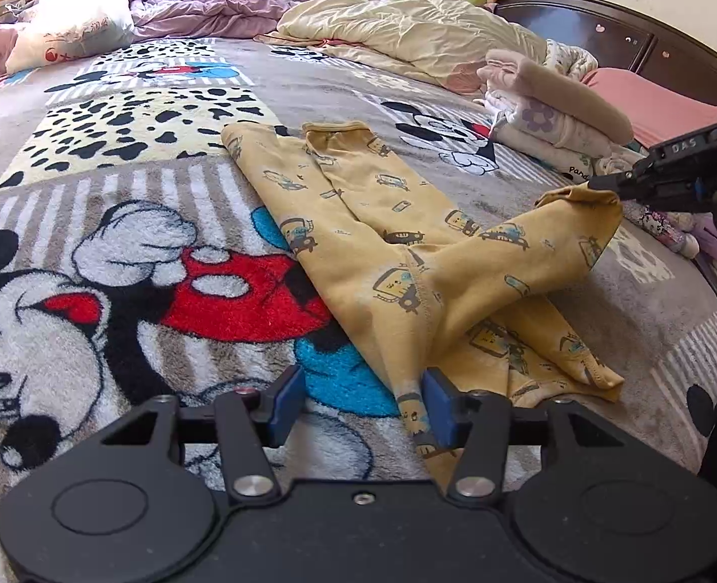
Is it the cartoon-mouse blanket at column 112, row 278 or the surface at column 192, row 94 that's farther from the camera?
The surface at column 192, row 94

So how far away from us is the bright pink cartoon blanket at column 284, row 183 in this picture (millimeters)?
Not in frame

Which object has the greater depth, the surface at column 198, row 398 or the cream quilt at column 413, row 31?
The cream quilt at column 413, row 31

